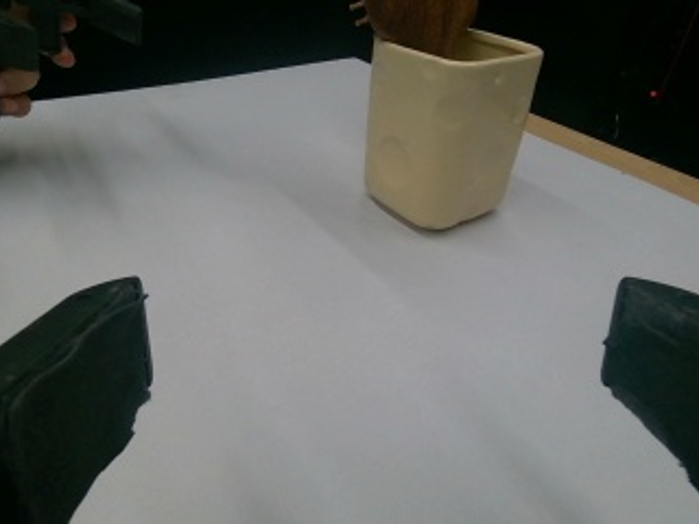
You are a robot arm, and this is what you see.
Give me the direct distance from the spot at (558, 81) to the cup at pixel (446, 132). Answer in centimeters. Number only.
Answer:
154.2
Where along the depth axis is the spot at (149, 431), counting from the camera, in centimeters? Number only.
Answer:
19.3
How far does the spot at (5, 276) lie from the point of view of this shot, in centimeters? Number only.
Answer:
26.5
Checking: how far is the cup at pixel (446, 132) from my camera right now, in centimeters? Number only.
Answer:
27.0
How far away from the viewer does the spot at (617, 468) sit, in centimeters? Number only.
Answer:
19.0
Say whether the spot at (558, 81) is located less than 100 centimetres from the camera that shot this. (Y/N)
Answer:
N
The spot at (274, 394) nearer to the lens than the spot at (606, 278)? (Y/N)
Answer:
Y
